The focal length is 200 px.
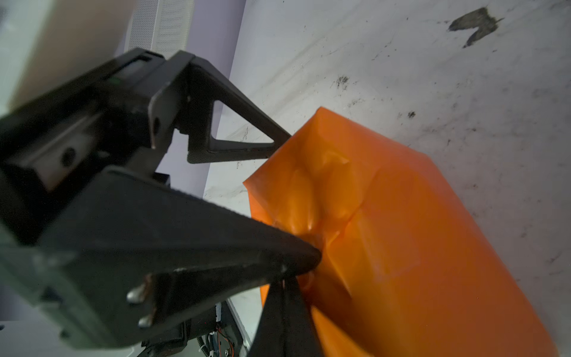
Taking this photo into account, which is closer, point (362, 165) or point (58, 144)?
point (58, 144)

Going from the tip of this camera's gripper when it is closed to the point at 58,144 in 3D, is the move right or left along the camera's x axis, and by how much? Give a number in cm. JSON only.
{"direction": "left", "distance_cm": 6.6}

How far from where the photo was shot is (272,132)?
0.463 ft

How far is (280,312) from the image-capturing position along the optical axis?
7.3 cm

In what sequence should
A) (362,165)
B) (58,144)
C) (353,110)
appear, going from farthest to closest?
(353,110)
(362,165)
(58,144)

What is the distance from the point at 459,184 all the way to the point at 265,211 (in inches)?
6.02

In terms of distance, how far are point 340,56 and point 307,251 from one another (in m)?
0.26

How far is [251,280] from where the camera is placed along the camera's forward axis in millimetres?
82

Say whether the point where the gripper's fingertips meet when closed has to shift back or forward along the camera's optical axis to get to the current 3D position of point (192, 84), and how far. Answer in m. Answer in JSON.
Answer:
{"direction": "forward", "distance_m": 0.026}

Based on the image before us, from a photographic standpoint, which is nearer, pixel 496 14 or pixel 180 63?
pixel 180 63

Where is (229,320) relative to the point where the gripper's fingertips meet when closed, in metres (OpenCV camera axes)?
(-0.102, 0.212, 0.290)

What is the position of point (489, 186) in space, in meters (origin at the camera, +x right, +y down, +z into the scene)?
(0.148, 0.008, 0.143)

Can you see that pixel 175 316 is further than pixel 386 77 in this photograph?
No

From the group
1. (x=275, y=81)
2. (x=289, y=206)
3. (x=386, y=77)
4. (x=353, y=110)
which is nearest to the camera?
(x=289, y=206)

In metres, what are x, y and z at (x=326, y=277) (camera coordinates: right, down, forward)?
(0.018, 0.039, 0.082)

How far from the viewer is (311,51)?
0.31m

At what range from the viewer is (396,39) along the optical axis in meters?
0.21

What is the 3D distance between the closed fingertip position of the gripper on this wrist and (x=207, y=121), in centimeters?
10.6

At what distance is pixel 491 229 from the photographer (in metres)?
0.14

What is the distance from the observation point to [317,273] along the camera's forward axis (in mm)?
85

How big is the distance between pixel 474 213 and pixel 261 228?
0.17 meters

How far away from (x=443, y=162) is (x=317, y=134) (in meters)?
0.14

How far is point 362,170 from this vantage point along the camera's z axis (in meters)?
0.08

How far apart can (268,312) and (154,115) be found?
0.09 meters

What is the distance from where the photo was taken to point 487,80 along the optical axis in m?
0.15

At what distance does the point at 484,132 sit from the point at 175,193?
8.09 inches

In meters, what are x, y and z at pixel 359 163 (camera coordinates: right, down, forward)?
(0.032, -0.004, 0.083)
